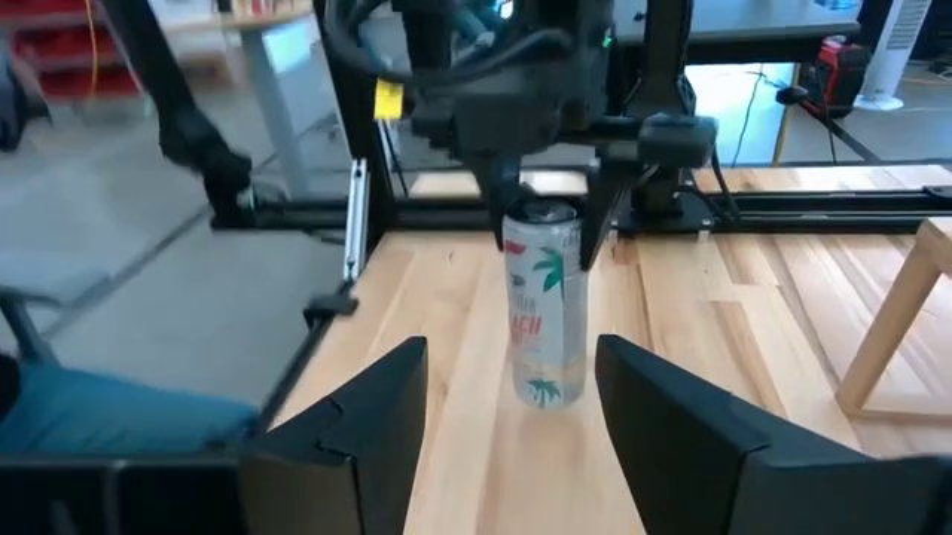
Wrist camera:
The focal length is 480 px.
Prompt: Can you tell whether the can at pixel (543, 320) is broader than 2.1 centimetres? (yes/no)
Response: Yes.

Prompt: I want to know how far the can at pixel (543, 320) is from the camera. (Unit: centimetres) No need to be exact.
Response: About 33 centimetres.

